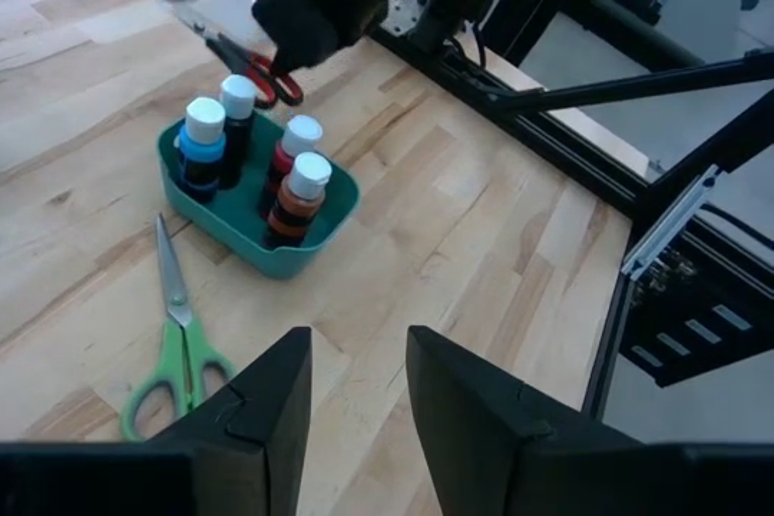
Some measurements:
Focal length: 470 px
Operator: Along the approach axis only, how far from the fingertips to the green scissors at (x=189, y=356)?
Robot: 18 cm
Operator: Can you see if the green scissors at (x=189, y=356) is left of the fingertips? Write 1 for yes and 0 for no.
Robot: 1
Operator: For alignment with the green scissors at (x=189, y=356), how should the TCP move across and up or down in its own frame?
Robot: 10 cm left, then 12 cm down
